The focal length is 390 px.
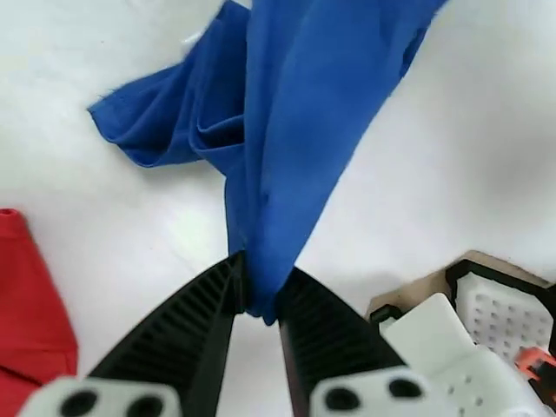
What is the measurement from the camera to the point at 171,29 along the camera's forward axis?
0.180 m

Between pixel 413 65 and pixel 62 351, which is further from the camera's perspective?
pixel 62 351

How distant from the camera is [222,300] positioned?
10.7 centimetres

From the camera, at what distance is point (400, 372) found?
8.0cm

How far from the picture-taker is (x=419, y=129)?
199 millimetres

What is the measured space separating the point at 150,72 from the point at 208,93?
0.098ft

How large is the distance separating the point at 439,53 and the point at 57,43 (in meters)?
0.176

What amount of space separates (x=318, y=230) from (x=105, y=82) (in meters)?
0.133

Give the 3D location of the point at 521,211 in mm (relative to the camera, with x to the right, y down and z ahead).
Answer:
(139, 5, 219)

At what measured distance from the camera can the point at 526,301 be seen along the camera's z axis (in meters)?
0.224

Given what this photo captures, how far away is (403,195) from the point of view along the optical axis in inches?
8.44

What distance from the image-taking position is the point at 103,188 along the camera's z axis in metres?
0.213

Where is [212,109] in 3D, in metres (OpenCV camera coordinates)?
(-0.027, -0.044, 0.187)

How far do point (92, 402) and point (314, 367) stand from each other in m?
0.044

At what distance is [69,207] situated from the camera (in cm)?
21.7

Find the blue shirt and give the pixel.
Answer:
(295,114)

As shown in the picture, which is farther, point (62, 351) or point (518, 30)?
point (62, 351)

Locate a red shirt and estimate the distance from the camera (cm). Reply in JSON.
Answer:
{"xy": [26, 322], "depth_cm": 24.4}
